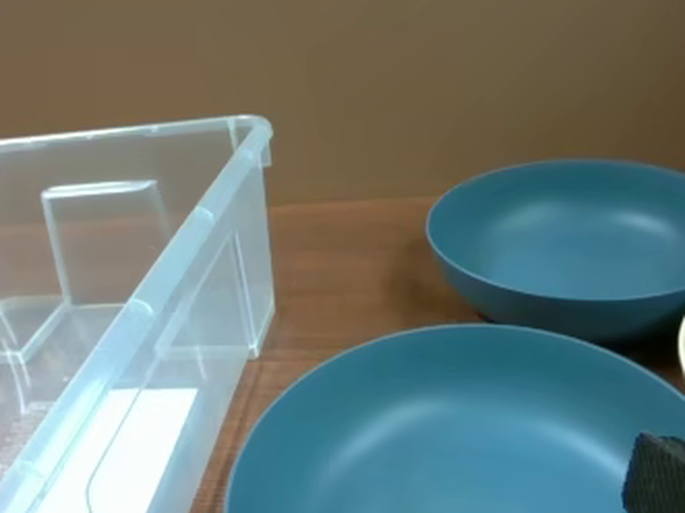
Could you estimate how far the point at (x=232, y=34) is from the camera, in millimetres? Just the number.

571

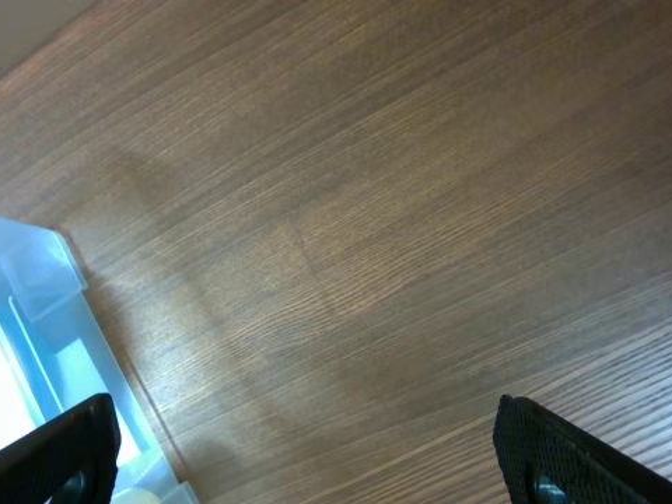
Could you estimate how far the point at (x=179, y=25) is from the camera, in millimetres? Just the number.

417

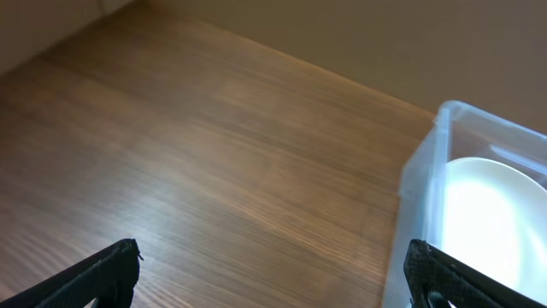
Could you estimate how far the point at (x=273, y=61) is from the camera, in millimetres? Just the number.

595

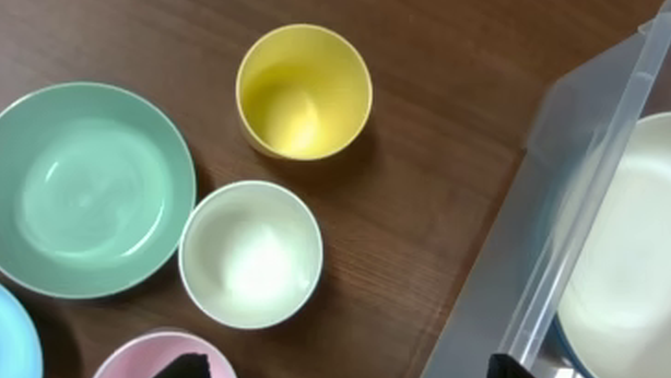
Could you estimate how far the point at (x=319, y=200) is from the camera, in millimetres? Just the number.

415

